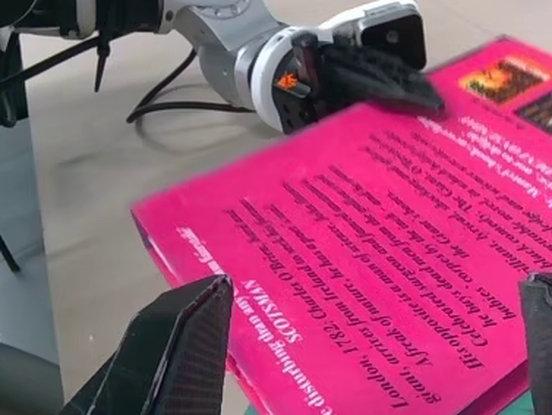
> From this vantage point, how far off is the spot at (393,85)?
~29.5 centimetres
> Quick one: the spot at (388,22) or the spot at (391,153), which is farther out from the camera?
the spot at (388,22)
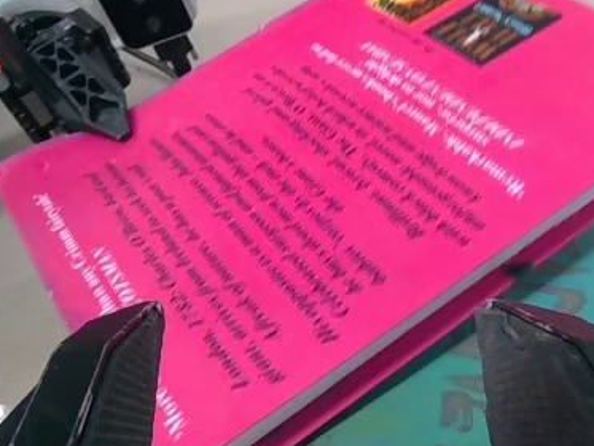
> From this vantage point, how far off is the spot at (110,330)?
~8.4 centimetres
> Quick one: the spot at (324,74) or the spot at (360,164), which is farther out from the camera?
the spot at (324,74)
